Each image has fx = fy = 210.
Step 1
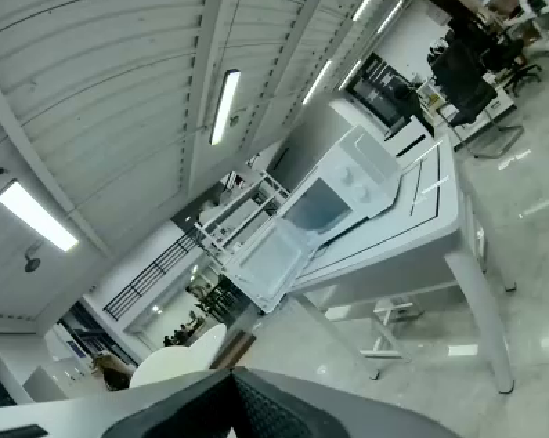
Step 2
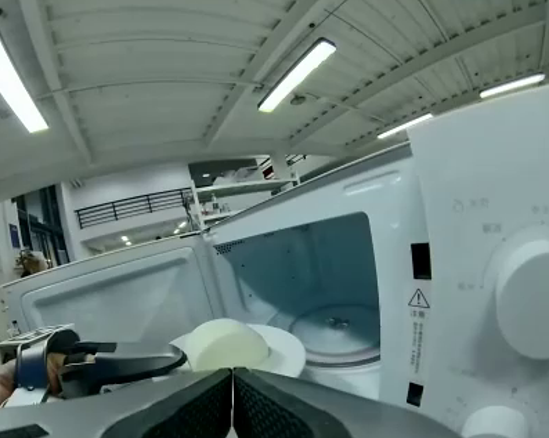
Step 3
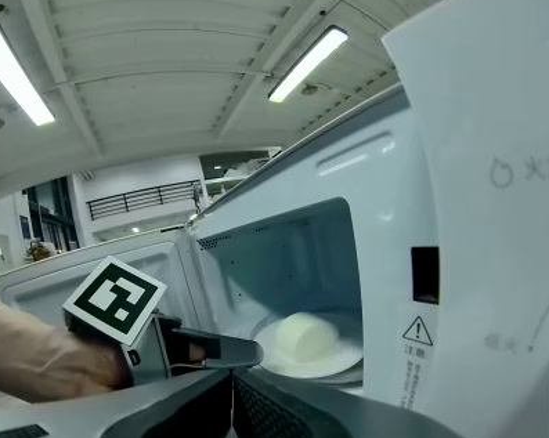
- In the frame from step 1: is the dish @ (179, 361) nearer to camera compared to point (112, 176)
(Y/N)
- Y
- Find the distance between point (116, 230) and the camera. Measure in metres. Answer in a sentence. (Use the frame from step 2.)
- The z-distance from the camera to point (116, 230) is 3.64 meters.
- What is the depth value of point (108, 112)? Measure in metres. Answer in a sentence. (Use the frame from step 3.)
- The scene depth at point (108, 112) is 2.04 meters.
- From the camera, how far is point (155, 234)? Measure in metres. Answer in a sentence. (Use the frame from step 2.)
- Point (155, 234) has a depth from the camera of 3.94 meters.
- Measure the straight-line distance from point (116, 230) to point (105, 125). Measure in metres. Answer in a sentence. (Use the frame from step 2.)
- The vector from point (116, 230) to point (105, 125) has a length of 2.42 meters.
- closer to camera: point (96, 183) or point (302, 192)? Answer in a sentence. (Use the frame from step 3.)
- Comparing how far point (96, 183) and point (302, 192) are from the camera, the nearer is point (302, 192).
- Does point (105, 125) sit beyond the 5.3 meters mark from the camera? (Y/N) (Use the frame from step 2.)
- N
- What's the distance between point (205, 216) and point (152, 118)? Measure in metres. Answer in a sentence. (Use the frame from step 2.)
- The estimated distance from point (152, 118) to point (205, 216) is 1.56 meters.
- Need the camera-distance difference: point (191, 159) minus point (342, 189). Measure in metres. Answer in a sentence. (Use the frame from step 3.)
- How much farther point (191, 159) is than point (342, 189) from the camera: 3.99 meters.
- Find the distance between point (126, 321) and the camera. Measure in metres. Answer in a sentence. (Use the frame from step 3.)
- Measured from the camera, point (126, 321) is 0.12 meters away.
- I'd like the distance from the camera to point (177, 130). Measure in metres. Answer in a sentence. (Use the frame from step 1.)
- Point (177, 130) lies at roughly 2.75 meters from the camera.
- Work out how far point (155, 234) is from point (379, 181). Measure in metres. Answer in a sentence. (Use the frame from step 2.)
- A straight line from point (155, 234) to point (379, 181) would be 4.59 meters long.
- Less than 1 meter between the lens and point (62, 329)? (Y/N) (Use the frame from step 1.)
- N
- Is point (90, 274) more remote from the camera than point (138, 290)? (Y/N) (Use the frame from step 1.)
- N
